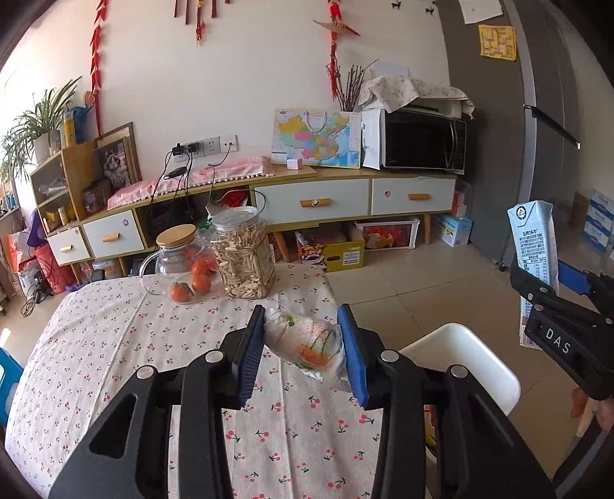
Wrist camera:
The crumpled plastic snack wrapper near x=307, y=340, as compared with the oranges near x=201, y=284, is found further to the right in the image.
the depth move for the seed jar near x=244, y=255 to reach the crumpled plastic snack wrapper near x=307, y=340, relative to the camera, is closer
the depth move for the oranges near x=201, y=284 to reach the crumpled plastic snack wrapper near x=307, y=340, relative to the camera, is closer
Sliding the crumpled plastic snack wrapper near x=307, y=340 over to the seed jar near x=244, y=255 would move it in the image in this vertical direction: up.
